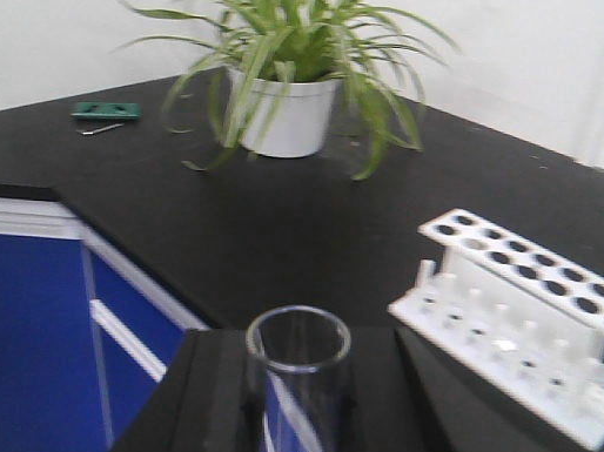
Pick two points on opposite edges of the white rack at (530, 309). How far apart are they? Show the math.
Actual size ≈ 13.6 cm
Edges: (491, 381), (560, 256)
Apparent size = sqrt((560 - 491)^2 + (381 - 256)^2) = 143 px
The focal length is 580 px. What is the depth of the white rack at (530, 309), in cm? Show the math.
Depth = focal length * actual size / apparent size = 580 * 13.6 / 143 = 55.2 cm
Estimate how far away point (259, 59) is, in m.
0.741
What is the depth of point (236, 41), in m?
0.882
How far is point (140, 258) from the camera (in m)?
0.661
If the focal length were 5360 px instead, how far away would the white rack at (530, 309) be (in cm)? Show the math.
Depth = focal length * actual size / apparent size = 5360 * 13.6 / 143 = 509.8 cm
